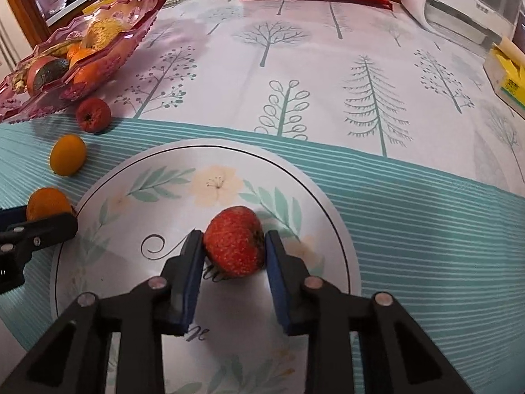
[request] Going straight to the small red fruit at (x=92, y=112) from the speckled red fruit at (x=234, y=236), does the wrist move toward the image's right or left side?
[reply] left
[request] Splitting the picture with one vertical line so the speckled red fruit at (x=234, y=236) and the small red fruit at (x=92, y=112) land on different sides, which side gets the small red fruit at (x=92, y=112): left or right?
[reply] left
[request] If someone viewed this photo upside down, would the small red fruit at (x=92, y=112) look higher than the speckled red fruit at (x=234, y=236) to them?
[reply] no
